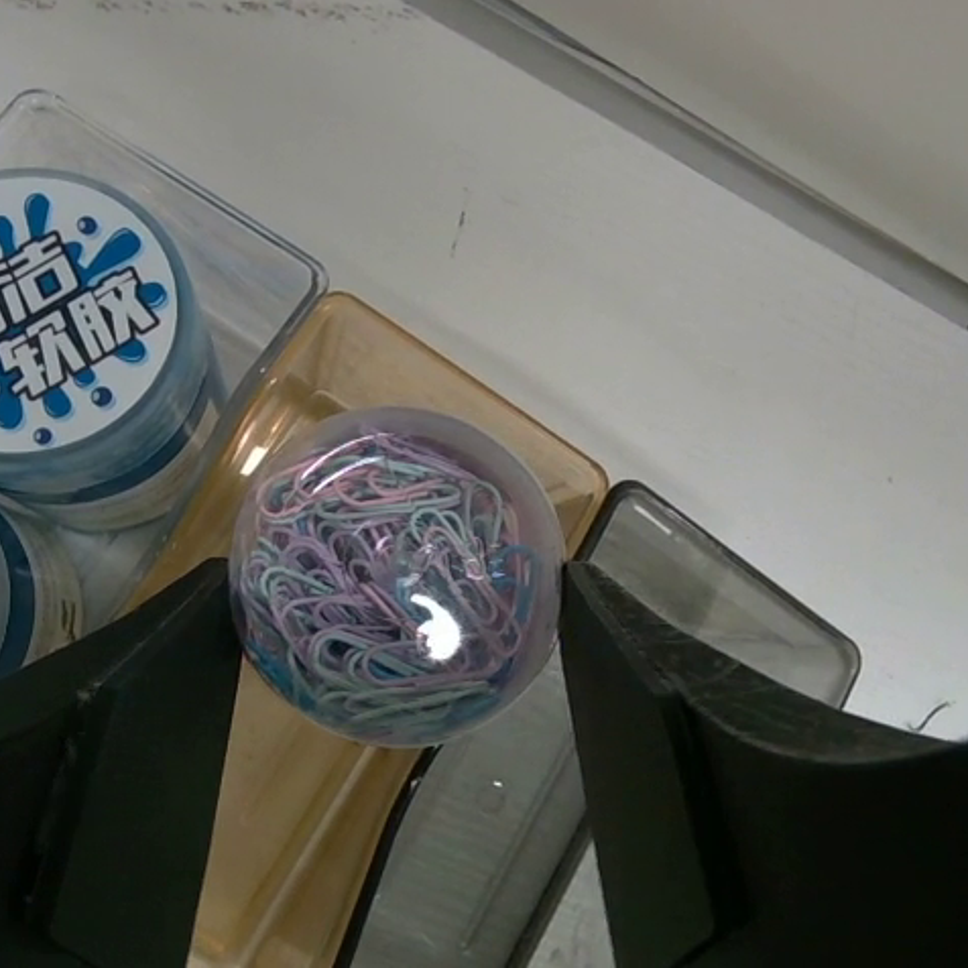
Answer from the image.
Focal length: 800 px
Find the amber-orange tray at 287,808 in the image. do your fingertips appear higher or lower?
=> The fingertips are higher in the image.
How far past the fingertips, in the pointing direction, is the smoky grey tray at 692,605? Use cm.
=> 1.6 centimeters along the approach axis.
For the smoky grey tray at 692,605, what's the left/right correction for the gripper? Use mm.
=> Around 68 millimeters right.
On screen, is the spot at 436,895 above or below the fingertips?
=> In the picture, the spot at 436,895 is below the fingertips.
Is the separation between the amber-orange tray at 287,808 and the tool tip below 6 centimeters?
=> No
